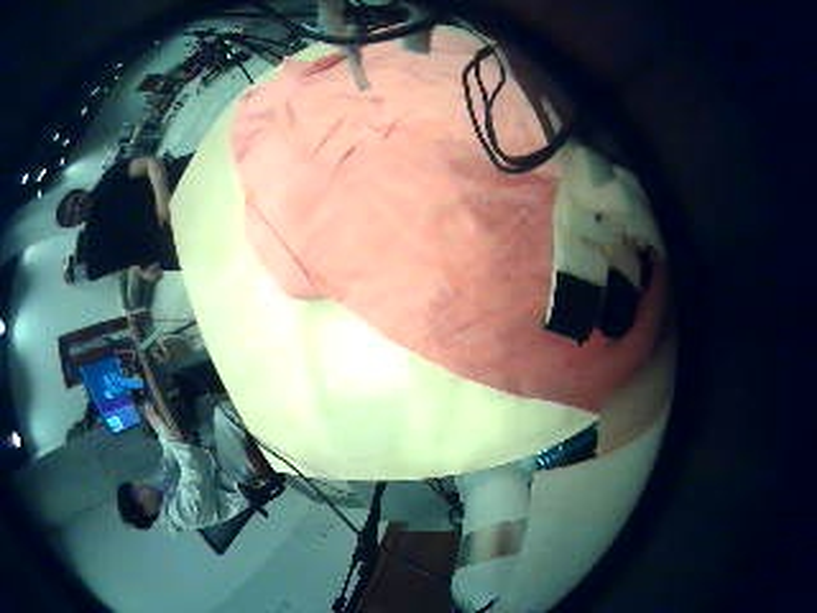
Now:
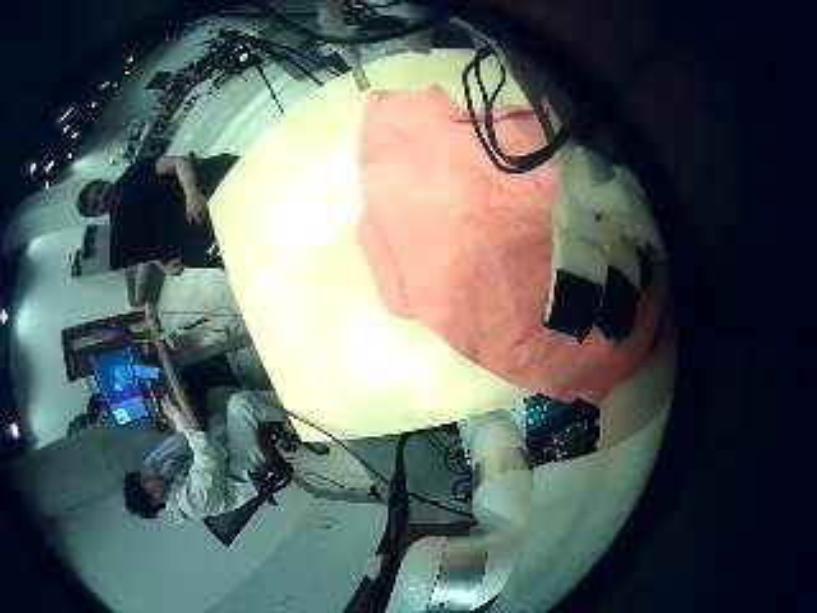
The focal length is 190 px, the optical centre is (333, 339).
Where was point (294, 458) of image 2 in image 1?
hidden
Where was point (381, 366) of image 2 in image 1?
[353, 408]
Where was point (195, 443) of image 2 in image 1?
[180, 456]
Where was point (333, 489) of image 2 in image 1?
[331, 494]
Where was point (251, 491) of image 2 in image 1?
[242, 502]
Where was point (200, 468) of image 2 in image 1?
[187, 482]
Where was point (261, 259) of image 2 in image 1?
[211, 266]
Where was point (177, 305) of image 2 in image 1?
[169, 307]
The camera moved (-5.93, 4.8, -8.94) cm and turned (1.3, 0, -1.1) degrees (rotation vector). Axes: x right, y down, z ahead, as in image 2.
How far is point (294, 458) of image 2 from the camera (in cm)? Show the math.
Match in image 1: hidden, so can't triangulate
Depth by eye ≈ 169.0 cm
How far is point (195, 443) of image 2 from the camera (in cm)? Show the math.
Match in image 1: (180, 456)
Lens distortion: too large to triangulate
Depth by eye ≈ 71.9 cm
